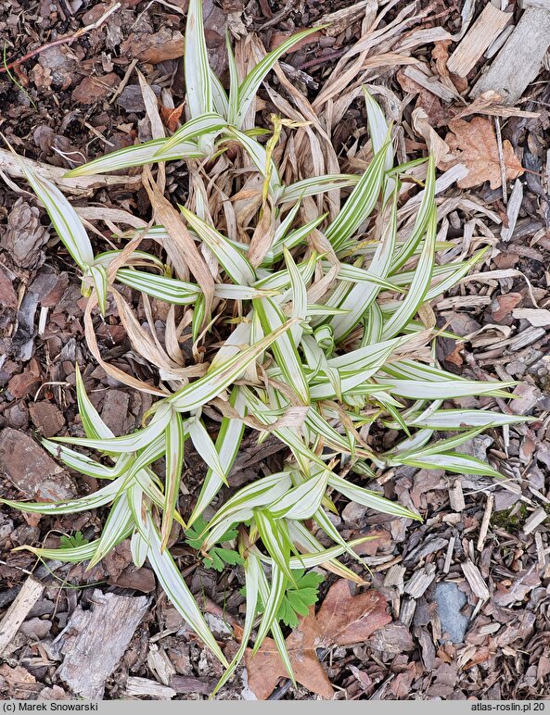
Point (x=502, y=76) closer than 50 centimetres to the lens?
No
Estimate the camera's range to the dried oak leaf at (x=317, y=634). (Unit: cm) Don't use digits.
Seventy-four centimetres
Let me know the depth of the green and white striped leaf at (x=365, y=283). (Unit: cm) Don't use digits.
Sixty-six centimetres
What is the depth value of the white-striped leaf at (x=179, y=590)? (Unit: cm) Don't use digits.
Sixty-six centimetres
Can you tell how far the twig at (x=501, y=159) is from the camera? (Unit: cm) Don't use digits.
Seventy-four centimetres
